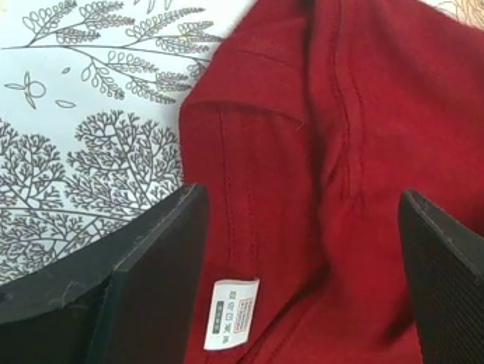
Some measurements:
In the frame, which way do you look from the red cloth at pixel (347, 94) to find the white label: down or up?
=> down
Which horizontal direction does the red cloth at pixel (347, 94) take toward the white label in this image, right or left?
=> left
